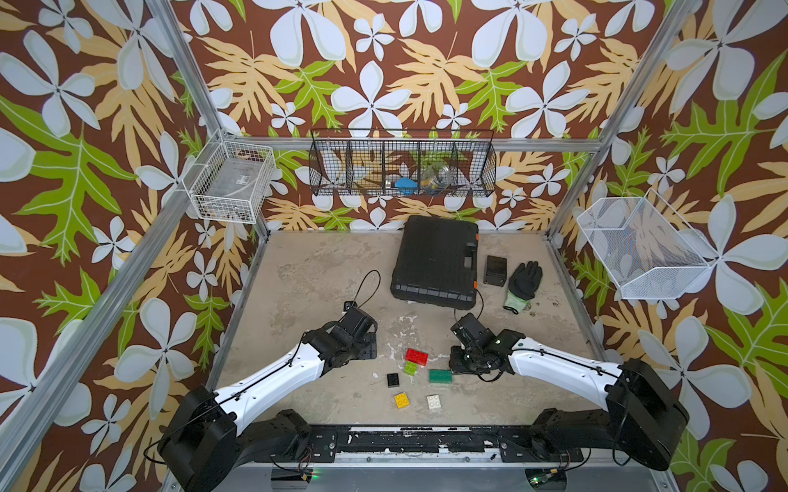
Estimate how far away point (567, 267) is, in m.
1.182
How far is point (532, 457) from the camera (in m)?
0.739
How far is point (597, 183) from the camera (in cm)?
100.1
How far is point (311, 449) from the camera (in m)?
0.744
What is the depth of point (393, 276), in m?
1.017
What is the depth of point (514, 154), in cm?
100.0
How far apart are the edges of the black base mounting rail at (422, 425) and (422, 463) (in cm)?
8.2
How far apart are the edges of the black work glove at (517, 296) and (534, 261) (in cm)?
16.8
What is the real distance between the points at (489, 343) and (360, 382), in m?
0.406
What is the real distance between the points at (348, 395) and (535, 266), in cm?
78.8
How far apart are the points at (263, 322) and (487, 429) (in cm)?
73.5
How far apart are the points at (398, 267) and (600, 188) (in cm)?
71.1
